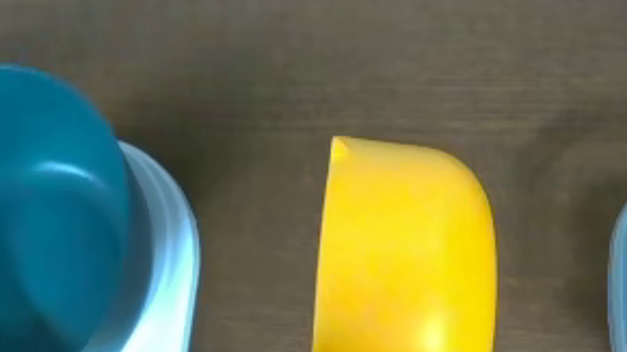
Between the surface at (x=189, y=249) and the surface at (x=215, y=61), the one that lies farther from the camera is the surface at (x=215, y=61).
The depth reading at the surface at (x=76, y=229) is thirty-six centimetres.
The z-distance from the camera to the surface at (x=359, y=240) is ten centimetres.
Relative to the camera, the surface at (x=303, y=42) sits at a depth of forty-two centimetres.
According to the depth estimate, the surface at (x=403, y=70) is forty centimetres from the camera.
